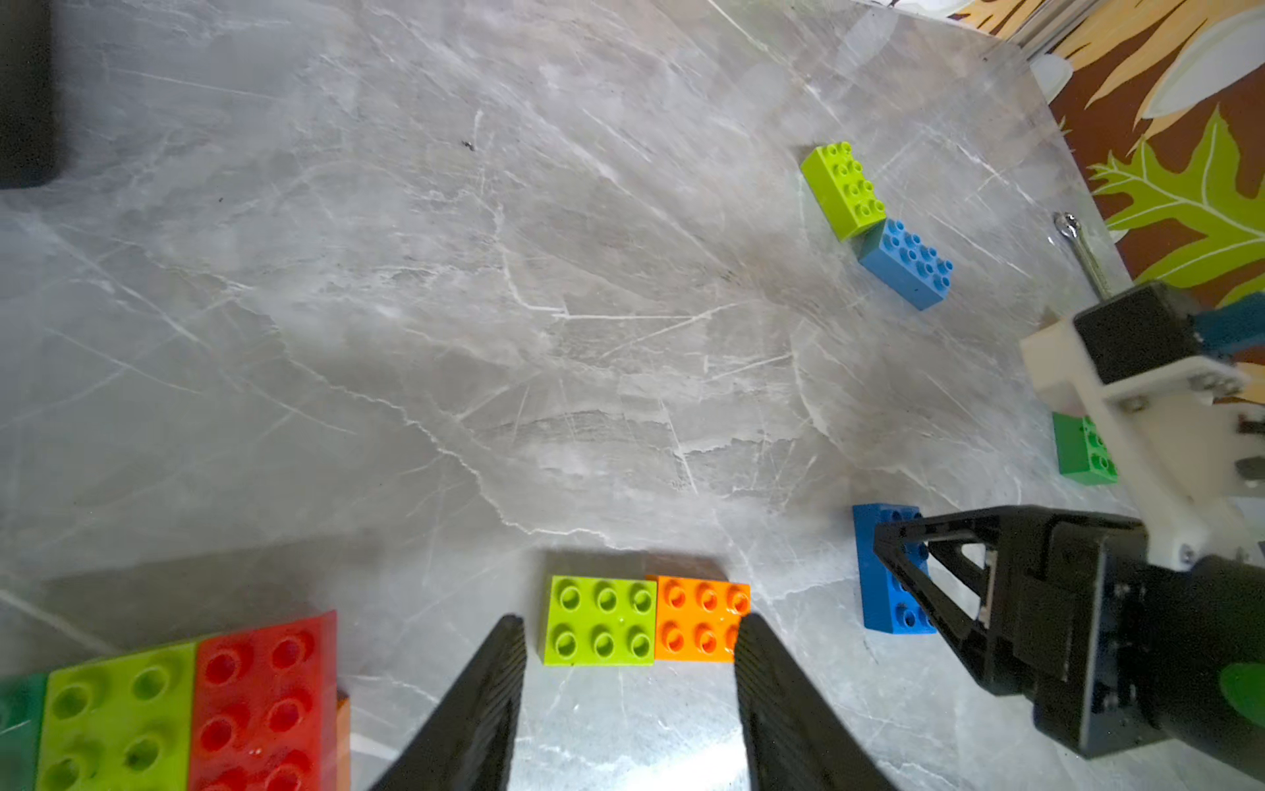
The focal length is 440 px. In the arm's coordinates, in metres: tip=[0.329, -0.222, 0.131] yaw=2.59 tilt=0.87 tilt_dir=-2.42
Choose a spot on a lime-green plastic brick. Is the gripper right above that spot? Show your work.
Lime-green plastic brick: pixel (599, 630)
Going straight down, the gripper lands at: (550, 604)
Error right in the picture ≈ 0.021 m
Error up in the picture ≈ -0.009 m
Picture right, in the arm's axes = (cos(yaw), sin(yaw)) = (cos(2.59), sin(2.59)) = (-0.852, 0.524)
Picture up, in the arm's axes = (-sin(yaw), cos(yaw)) = (-0.524, -0.852)
Move = error right × picture right + error up × picture up = 0.021 × (-0.852, 0.524) + (-0.009) × (-0.524, -0.852) = (-0.013, 0.019) m
Goal = tip + move = (0.329, -0.222) + (-0.013, 0.019) = (0.316, -0.203) m
Length of the move = √((-0.013)² + 0.019²) = 0.023 m
Lined up (within 0.02 m)? 0.023 ≥ 0.02, so no
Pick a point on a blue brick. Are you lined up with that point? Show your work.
Blue brick: pixel (906, 265)
Going straight down, the gripper lands at: (550, 604)
Error right in the picture ≈ 0.242 m
Error up in the picture ≈ 0.203 m
Picture right, in the arm's axes = (cos(yaw), sin(yaw)) = (cos(2.59), sin(2.59)) = (-0.852, 0.524)
Picture up, in the arm's axes = (-sin(yaw), cos(yaw)) = (-0.524, -0.852)
Move = error right × picture right + error up × picture up = 0.242 × (-0.852, 0.524) + 0.203 × (-0.524, -0.852) = (-0.313, -0.046) m
Goal = tip + move = (0.329, -0.222) + (-0.313, -0.046) = (0.016, -0.268) m
Length of the move = √((-0.313)² + (-0.046)²) = 0.316 m
Lined up (within 0.02 m)? 0.316 ≥ 0.02, so no
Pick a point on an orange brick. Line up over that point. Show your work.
Orange brick: pixel (700, 614)
Going straight down, the gripper lands at: (550, 604)
Error right in the picture ≈ 0.069 m
Error up in the picture ≈ -0.005 m
Picture right, in the arm's axes = (cos(yaw), sin(yaw)) = (cos(2.59), sin(2.59)) = (-0.852, 0.524)
Picture up, in the arm's axes = (-sin(yaw), cos(yaw)) = (-0.524, -0.852)
Move = error right × picture right + error up × picture up = 0.069 × (-0.852, 0.524) + (-0.005) × (-0.524, -0.852) = (-0.056, 0.040) m
Goal = tip + move = (0.329, -0.222) + (-0.056, 0.040) = (0.273, -0.182) m
Length of the move = √((-0.056)² + 0.040²) = 0.069 m
Lined up before moving (within 0.02 m)? 0.069 ≥ 0.02, so no
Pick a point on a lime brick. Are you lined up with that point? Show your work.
Lime brick: pixel (116, 704)
Going straight down, the gripper lands at: (550, 604)
Error right in the picture ≈ -0.122 m
Error up in the picture ≈ -0.019 m
Picture right, in the arm's axes = (cos(yaw), sin(yaw)) = (cos(2.59), sin(2.59)) = (-0.852, 0.524)
Picture up, in the arm's axes = (-sin(yaw), cos(yaw)) = (-0.524, -0.852)
Move = error right × picture right + error up × picture up = -0.122 × (-0.852, 0.524) + (-0.019) × (-0.524, -0.852) = (0.114, -0.048) m
Goal = tip + move = (0.329, -0.222) + (0.114, -0.048) = (0.443, -0.270) m
Length of the move = √(0.114² + (-0.048)²) = 0.124 m
Lined up (within 0.02 m)? 0.124 ≥ 0.02, so no
